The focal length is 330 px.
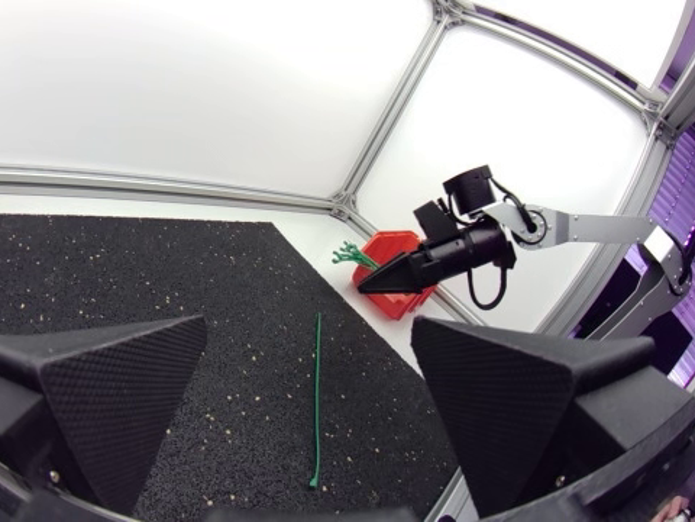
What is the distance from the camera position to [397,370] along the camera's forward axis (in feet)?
1.662

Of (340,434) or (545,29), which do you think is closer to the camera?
(340,434)

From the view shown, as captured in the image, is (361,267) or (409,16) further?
(409,16)

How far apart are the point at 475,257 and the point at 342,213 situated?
66.5cm

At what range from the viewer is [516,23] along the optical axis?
0.674 m

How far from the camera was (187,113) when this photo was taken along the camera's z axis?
20.81 inches

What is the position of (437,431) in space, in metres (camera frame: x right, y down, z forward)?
(0.138, 0.250, 0.426)

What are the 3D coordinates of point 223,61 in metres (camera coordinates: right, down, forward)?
(-0.227, -0.377, 0.507)

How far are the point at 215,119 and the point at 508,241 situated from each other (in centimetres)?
57.6

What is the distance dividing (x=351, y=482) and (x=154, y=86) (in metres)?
0.659

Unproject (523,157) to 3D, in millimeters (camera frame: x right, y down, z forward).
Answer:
(470, -258, 745)

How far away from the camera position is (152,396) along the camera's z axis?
0.223 ft

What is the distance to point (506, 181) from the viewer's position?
2.559 ft

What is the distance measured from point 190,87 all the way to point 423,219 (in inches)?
18.75

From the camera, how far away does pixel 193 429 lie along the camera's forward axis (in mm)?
254

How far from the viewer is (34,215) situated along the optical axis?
12.02 inches

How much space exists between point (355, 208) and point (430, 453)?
2.604 ft

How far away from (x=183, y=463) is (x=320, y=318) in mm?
327

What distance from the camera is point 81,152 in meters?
0.413

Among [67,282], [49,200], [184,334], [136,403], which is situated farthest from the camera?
[49,200]

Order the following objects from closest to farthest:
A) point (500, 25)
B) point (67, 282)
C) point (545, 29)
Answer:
point (67, 282), point (545, 29), point (500, 25)

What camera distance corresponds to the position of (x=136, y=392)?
60 mm

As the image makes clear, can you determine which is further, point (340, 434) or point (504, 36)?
point (504, 36)
